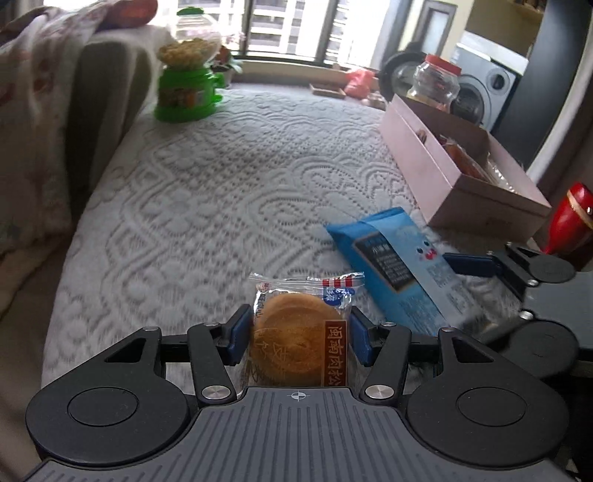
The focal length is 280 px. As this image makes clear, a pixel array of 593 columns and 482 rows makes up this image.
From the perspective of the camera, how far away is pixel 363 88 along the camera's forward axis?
2054 millimetres

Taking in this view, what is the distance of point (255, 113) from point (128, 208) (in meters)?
0.218

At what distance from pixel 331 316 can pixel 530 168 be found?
5.170 ft

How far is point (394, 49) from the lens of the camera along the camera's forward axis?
77.03 inches

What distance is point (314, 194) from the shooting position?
0.837 feet

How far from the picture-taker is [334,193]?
0.261 metres

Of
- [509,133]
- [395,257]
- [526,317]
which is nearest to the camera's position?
[526,317]

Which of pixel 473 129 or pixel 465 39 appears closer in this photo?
pixel 473 129

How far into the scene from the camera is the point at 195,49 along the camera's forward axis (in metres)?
0.248

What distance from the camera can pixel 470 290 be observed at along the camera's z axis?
21.5 centimetres

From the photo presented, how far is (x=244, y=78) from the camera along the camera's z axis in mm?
1932

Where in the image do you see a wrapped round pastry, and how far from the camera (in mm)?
(296, 338), 117 mm

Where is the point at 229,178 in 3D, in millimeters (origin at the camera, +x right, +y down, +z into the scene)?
(-62, -63, 249)

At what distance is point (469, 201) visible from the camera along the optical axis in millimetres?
233

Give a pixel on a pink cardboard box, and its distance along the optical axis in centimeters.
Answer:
[437,174], 24.4 centimeters

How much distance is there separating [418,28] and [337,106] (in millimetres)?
2264

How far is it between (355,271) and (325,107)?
0.991 feet

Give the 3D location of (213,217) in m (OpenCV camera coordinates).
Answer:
(-0.066, -0.022, 0.212)

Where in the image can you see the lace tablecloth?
(223, 193)
